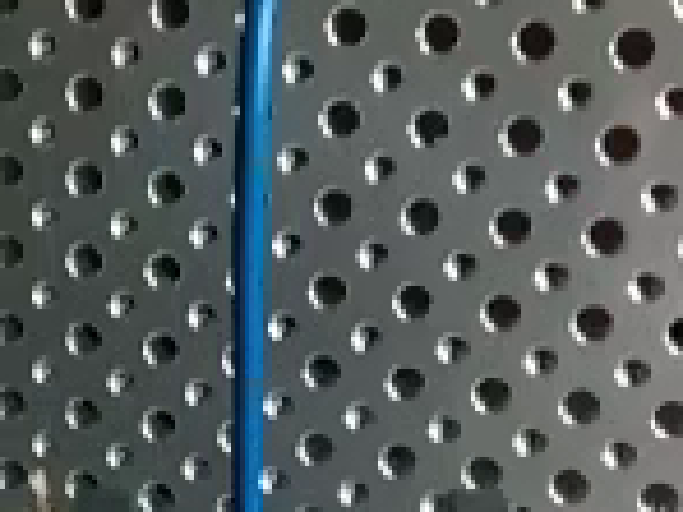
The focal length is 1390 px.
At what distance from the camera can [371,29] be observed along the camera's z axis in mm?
305

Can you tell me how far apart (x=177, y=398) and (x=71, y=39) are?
8.9 centimetres

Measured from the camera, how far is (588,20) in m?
0.296

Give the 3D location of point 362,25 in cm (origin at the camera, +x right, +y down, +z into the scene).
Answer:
(0.4, -5.0, 31.0)

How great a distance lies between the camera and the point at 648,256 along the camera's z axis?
30.6 cm

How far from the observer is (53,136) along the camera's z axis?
327 mm

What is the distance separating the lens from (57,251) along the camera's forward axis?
333 mm

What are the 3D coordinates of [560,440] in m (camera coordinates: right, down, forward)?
(0.050, 0.043, 0.320)

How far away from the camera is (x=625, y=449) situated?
0.322 meters

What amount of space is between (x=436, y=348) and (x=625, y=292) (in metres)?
0.044

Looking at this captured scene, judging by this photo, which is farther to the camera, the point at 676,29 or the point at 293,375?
the point at 293,375

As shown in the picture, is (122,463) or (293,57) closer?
(293,57)

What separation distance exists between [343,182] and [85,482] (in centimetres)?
10.7

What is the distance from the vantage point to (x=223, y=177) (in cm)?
31.9

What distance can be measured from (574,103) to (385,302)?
0.060 meters

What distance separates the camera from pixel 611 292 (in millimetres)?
310

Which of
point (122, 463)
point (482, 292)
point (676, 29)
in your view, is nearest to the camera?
point (676, 29)
